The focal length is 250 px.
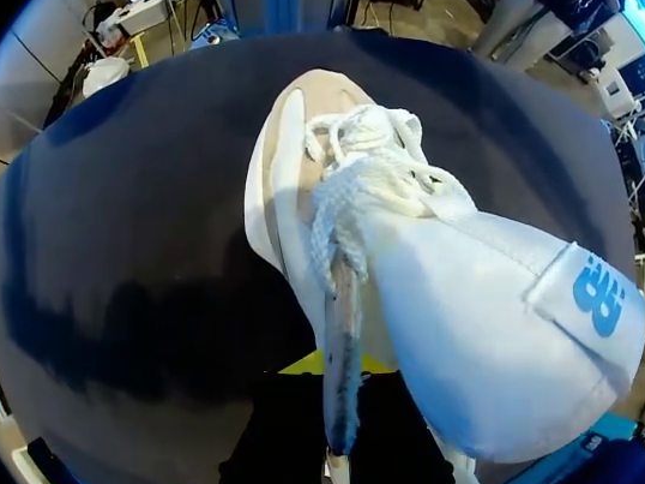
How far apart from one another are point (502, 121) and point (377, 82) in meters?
0.16

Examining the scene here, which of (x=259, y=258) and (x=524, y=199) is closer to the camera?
(x=259, y=258)

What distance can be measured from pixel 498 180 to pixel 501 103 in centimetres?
11.9

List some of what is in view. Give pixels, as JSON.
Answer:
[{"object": "shoe", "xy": [318, 185]}]

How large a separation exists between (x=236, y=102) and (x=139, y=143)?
0.347 ft

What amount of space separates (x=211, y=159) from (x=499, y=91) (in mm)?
343

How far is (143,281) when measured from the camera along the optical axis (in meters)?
0.18

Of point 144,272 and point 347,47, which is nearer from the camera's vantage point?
point 144,272

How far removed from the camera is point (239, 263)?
0.603 ft

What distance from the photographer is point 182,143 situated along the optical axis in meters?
0.19

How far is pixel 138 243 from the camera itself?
0.588 ft

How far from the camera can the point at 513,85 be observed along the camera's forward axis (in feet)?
0.76

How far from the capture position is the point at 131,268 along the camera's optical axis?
17.6 cm

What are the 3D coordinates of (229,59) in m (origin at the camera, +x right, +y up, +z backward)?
(-0.100, 0.191, -0.202)

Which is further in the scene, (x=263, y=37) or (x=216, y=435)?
(x=263, y=37)

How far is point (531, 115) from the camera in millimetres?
227

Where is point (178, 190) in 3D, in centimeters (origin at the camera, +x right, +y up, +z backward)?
(-12.2, 4.4, -18.6)

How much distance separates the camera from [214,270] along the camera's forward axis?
0.597 feet
